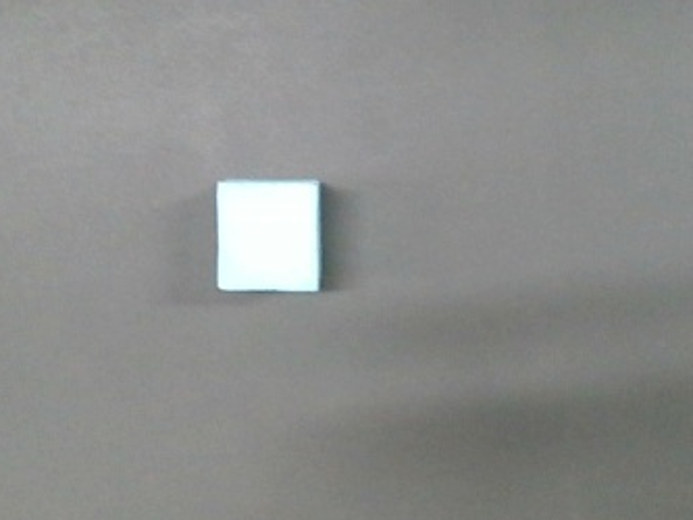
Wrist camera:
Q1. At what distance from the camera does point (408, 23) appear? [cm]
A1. 50.8

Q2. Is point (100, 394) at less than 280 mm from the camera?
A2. no

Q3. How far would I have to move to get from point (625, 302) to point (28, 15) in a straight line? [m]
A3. 0.423

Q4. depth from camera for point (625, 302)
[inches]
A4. 20.8

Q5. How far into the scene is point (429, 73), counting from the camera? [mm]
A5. 512

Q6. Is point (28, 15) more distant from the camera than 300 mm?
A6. yes

